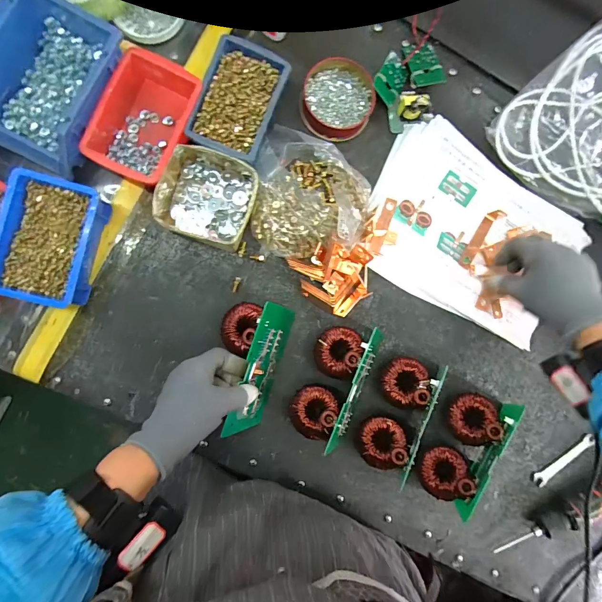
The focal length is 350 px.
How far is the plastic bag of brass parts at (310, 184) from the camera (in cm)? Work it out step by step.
Edges: (302, 131), (302, 259)
Real size: about 17.3 cm
Apparent size = 259 - 131 = 128 px
Depth = focal length * real size / apparent size = 350 * 17.3 / 128 = 47.3 cm
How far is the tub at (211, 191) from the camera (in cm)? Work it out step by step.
Edges: (157, 184), (250, 220)
Real size: about 13.2 cm
Apparent size = sqrt((250 - 157)^2 + (220 - 184)^2) = 100 px
Depth = focal length * real size / apparent size = 350 * 13.2 / 100 = 46.2 cm
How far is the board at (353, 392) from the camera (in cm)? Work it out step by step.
Edges: (377, 328), (326, 455)
Real size: about 18.2 cm
Apparent size = sqrt((377 - 326)^2 + (455 - 328)^2) = 137 px
Depth = focal length * real size / apparent size = 350 * 18.2 / 137 = 46.5 cm
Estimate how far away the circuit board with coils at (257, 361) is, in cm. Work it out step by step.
Edges: (280, 305), (237, 433)
Real size: about 17.7 cm
Apparent size = sqrt((280 - 237)^2 + (433 - 305)^2) = 135 px
Depth = focal length * real size / apparent size = 350 * 17.7 / 135 = 45.9 cm
